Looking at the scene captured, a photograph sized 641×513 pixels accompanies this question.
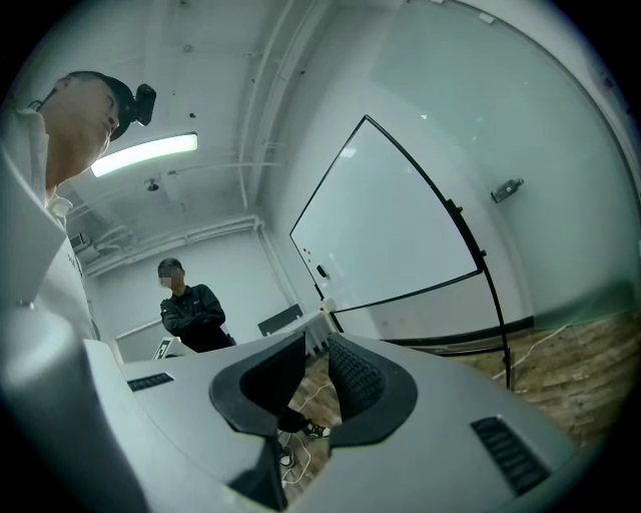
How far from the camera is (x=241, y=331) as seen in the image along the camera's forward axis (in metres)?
2.21

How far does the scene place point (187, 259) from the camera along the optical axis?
2263 millimetres

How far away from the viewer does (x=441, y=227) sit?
0.53 m

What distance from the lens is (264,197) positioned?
3116 millimetres

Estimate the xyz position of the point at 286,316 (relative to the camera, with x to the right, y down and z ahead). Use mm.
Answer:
(-530, 1042, 2494)

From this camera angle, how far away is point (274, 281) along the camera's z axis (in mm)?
2837

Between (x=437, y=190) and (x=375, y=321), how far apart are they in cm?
169.4

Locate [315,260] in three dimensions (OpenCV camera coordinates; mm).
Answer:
(-13, 32, 1344)

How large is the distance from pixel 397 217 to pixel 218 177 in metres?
3.17

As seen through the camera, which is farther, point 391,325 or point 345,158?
point 391,325

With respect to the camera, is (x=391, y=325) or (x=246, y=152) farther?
(x=246, y=152)

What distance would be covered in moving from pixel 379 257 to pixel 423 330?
3.750ft

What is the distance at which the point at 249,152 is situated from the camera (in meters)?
2.28

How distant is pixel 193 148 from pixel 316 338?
3.46 m

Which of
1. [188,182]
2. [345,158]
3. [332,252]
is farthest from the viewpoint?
[188,182]

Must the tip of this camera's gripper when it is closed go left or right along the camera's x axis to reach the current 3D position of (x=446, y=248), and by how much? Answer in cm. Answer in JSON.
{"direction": "right", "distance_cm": 57.0}

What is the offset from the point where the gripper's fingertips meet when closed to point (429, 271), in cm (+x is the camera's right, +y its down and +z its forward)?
(54.8, 1.8, 52.2)

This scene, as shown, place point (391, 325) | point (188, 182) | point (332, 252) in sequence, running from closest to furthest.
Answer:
point (332, 252)
point (391, 325)
point (188, 182)

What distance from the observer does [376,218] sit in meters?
0.78

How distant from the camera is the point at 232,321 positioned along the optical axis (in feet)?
7.26

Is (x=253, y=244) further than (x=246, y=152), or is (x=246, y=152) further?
(x=253, y=244)

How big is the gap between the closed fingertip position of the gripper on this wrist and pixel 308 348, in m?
2.90

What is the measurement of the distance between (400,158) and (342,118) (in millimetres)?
1210

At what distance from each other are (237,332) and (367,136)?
2.88 metres

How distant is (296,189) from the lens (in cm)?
219.6

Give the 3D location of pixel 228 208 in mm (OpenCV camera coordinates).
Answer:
(-1880, -1011, 2855)

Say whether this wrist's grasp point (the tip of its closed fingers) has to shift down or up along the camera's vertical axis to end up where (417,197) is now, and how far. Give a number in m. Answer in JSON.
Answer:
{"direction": "up", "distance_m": 0.315}
